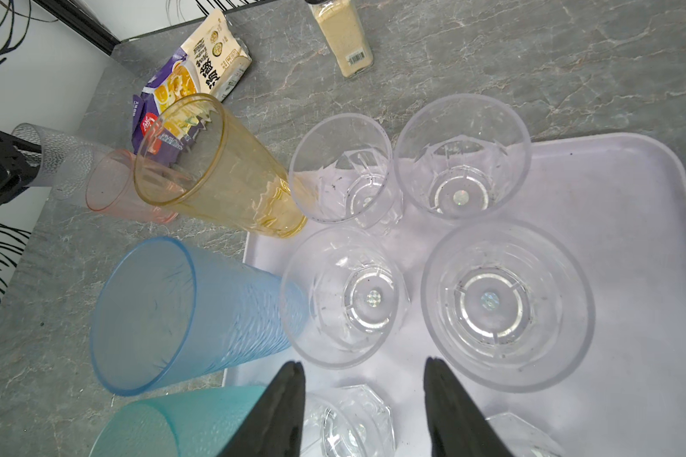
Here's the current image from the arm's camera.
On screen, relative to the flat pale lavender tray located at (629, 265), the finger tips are lower.
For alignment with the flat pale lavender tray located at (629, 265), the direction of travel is right.
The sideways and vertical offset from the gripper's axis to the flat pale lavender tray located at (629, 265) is 197mm to the right and 42mm down.
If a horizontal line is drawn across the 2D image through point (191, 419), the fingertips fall above it.
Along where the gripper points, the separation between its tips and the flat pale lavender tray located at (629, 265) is 107mm.
